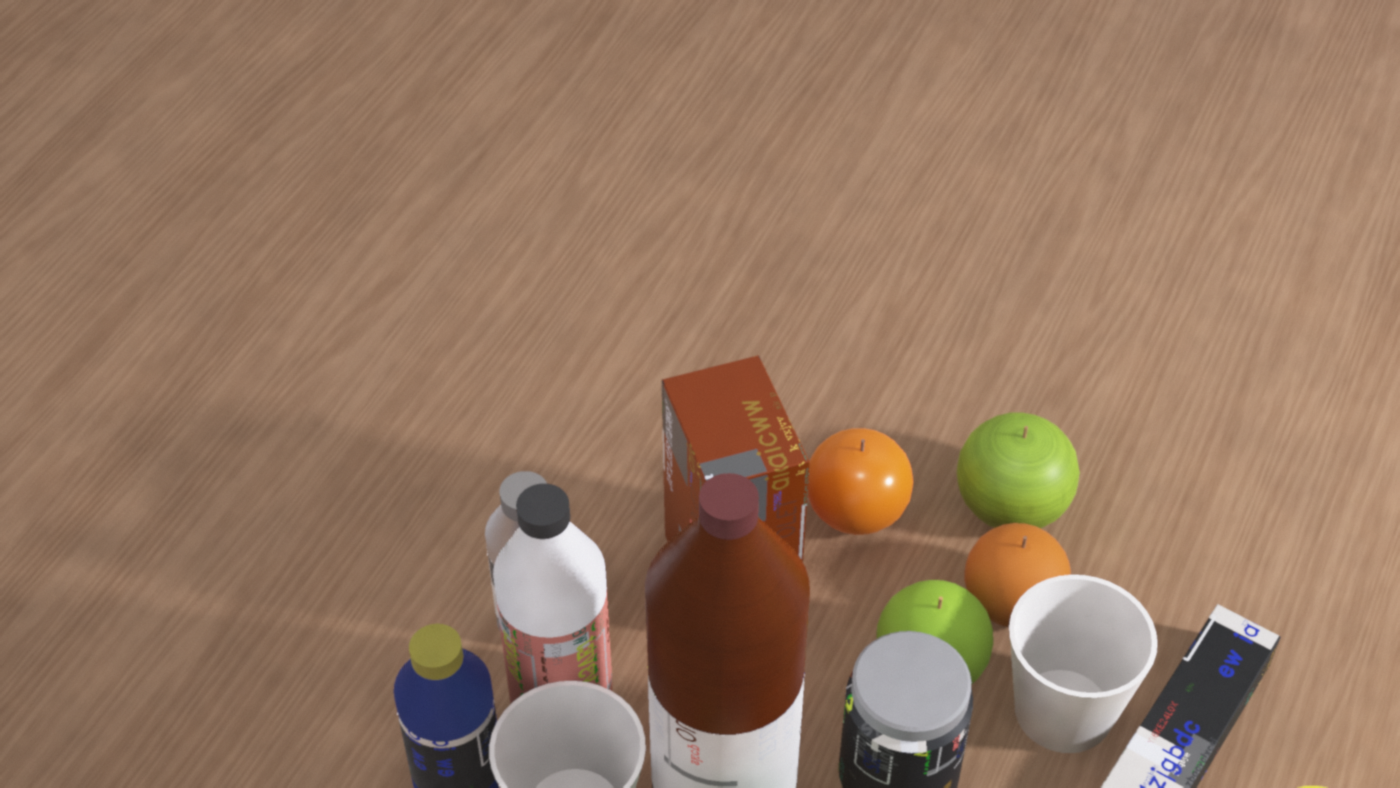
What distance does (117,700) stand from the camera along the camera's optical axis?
4.255ft

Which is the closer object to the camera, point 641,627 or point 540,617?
point 540,617

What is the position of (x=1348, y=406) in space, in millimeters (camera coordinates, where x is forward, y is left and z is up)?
(1459, -470, -9)

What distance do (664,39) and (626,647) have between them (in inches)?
24.49

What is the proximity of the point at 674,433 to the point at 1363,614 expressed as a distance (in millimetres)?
480

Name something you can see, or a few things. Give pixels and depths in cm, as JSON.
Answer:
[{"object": "cup", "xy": [1078, 656], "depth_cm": 129.6}]

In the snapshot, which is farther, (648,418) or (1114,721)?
(648,418)

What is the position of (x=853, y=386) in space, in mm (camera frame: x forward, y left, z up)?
(1471, -112, 5)

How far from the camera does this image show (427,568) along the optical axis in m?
1.365

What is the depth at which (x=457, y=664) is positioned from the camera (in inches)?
45.44

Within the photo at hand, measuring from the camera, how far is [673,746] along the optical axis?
1132 millimetres

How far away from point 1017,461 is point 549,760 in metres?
0.364

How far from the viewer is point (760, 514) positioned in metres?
1.239

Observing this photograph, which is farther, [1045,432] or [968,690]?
[1045,432]

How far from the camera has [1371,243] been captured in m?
1.567

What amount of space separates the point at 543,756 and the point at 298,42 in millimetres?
756

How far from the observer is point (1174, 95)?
1681 mm

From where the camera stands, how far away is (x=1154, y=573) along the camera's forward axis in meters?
1.362
